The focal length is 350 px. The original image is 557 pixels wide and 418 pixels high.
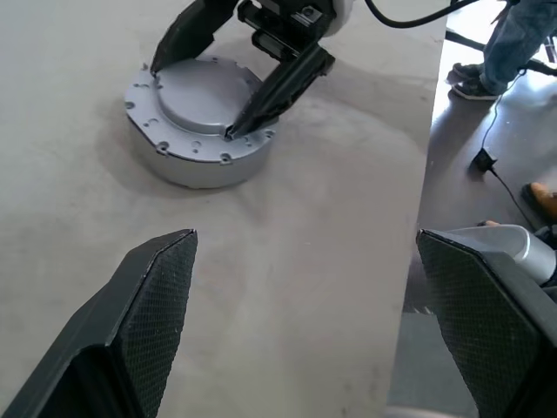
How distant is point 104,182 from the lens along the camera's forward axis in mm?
209

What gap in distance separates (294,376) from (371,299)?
60mm

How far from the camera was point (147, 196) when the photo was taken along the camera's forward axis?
20.8cm

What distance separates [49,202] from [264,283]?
13.3 cm

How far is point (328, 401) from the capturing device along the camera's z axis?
15.8cm

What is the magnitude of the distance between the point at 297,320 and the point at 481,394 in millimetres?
112

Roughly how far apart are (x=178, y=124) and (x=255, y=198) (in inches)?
2.51

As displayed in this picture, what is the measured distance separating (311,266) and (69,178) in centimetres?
15.5

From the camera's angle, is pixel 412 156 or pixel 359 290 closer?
pixel 359 290

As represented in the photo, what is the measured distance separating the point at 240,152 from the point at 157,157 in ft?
0.154

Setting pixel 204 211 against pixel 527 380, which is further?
pixel 204 211

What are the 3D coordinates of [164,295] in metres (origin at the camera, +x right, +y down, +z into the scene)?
(-0.025, 0.019, 0.076)

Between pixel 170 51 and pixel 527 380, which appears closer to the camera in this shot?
pixel 527 380

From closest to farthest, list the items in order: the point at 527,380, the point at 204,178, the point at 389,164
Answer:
the point at 527,380 < the point at 204,178 < the point at 389,164

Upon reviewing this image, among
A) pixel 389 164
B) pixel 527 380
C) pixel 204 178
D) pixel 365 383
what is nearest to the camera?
pixel 527 380

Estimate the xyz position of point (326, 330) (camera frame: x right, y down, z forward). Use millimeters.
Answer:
(24, 61, 177)

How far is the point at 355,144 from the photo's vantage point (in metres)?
0.263

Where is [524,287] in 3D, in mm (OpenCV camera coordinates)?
(47, 15, 65)

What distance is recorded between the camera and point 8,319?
0.158 m

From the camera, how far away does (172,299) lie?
0.081m

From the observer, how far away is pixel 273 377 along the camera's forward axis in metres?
0.160

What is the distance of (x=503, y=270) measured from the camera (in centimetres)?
6.9

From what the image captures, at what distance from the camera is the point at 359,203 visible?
0.230m
